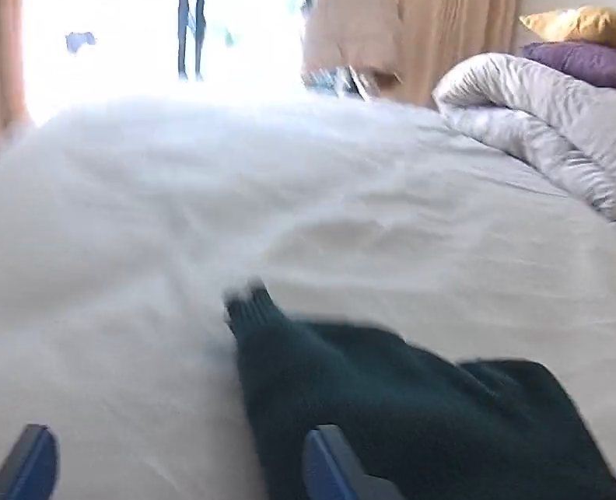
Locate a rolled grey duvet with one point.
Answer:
[599, 143]

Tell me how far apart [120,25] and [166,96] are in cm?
163.1

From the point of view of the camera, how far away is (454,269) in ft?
1.950

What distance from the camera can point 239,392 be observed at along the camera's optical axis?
323mm

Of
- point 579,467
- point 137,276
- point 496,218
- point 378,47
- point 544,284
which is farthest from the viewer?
point 378,47

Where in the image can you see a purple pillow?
(591, 65)

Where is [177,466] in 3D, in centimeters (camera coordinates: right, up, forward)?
(-7.3, -12.7, 25.6)

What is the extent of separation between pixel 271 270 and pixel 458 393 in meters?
0.225

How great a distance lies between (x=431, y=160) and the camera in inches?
42.26

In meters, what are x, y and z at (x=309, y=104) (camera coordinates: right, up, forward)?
(0.019, 0.437, 1.421)

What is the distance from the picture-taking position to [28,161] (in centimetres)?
63.6

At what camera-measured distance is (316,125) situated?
114.6 cm

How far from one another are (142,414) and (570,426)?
34.0cm

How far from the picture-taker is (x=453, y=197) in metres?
0.864

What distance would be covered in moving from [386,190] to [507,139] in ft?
2.700

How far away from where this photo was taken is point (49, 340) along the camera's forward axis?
32.0 cm

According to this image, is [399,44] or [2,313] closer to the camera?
[2,313]

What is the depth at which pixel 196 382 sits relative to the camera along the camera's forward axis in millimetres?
321

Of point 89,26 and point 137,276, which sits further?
point 89,26
